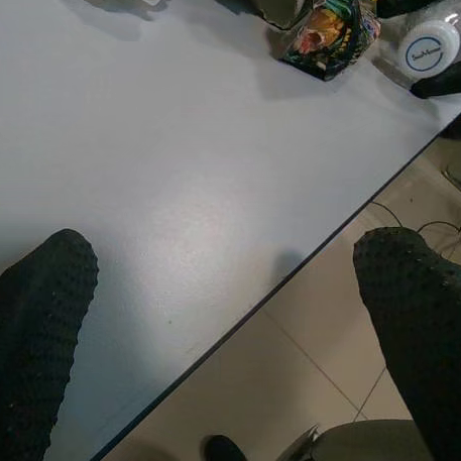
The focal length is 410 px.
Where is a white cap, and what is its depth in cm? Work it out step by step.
Location: (428, 49)
Opposite edges: (429, 21), (429, 76)
Size in pixels = 76 - 21 = 55 px
True size ≈ 2.9 cm
Distance from the camera = focal length × true size / size in pixels = 410 × 2.9 / 55 = 21.6 cm
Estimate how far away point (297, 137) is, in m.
0.172
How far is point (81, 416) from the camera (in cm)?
8.9
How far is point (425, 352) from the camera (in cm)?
7.0
